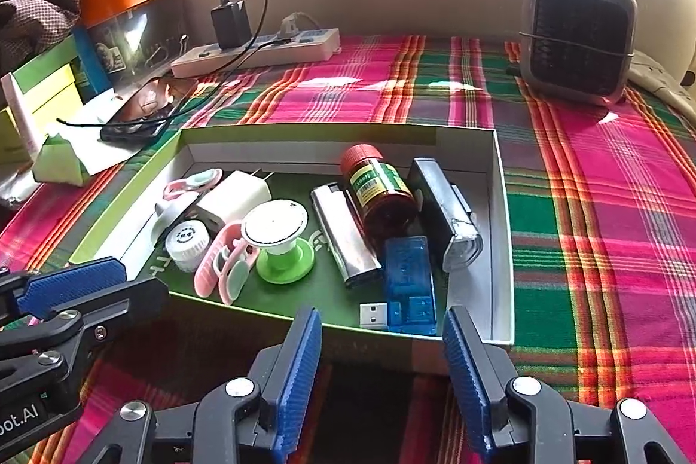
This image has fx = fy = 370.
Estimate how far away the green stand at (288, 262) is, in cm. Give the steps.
Physical size: about 3.2 cm
Endpoints: (258, 273), (314, 254)
Apparent size = sqrt((314 - 258)^2 + (273 - 254)^2) = 59 px
Distance from the camera = focal length * physical size / apparent size = 370 * 3.2 / 59 = 20.1 cm
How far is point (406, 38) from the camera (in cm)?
48.5
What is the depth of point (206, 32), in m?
0.60
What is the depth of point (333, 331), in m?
0.13
